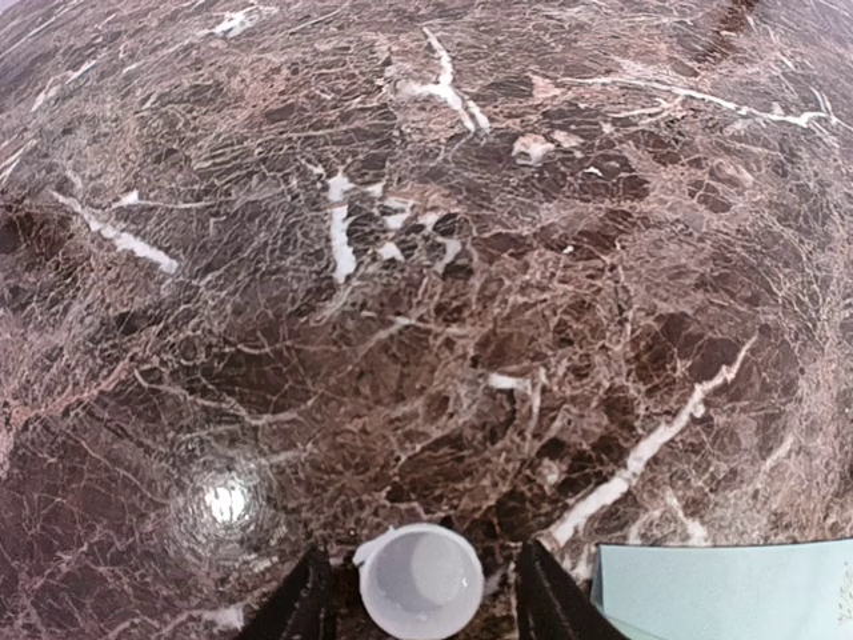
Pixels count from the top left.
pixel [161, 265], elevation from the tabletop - 0 mm
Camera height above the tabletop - 113 mm
